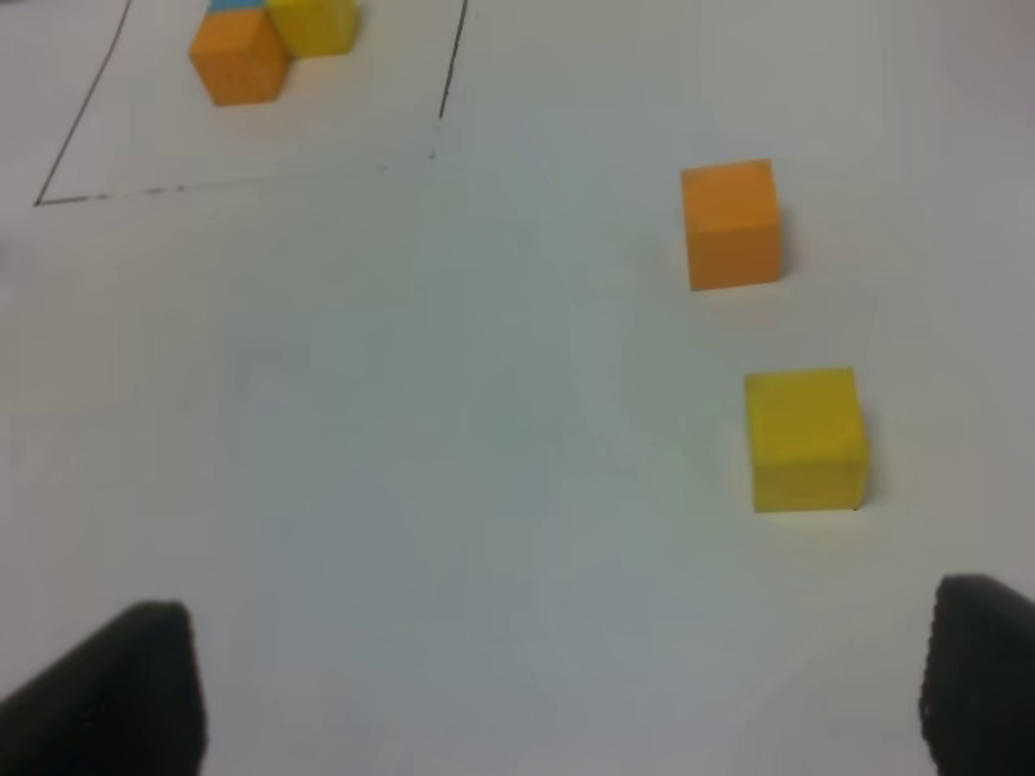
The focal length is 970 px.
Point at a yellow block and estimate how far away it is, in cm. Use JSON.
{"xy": [317, 28], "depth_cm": 61.7}
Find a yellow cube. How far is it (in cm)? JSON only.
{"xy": [806, 432], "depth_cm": 35.9}
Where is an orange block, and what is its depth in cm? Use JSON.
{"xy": [731, 209], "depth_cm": 43.2}
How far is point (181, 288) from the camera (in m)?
0.531
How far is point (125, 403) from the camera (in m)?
0.488
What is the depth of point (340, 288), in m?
0.507
